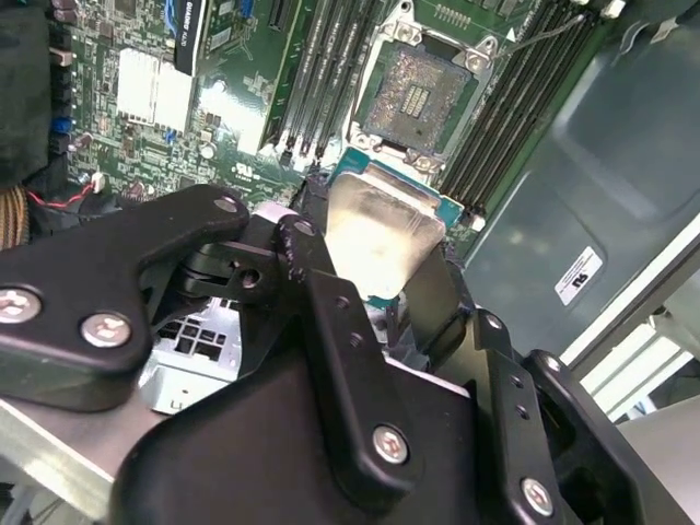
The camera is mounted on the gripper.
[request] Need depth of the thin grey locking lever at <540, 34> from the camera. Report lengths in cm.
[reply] around 25.1 cm
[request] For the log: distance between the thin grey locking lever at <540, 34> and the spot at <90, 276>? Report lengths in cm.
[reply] around 27.5 cm
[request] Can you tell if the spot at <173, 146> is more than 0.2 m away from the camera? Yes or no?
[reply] yes
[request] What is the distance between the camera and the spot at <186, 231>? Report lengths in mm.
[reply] around 88 mm
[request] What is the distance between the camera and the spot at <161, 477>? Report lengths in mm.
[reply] around 50 mm
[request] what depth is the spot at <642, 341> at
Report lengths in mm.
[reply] around 431 mm
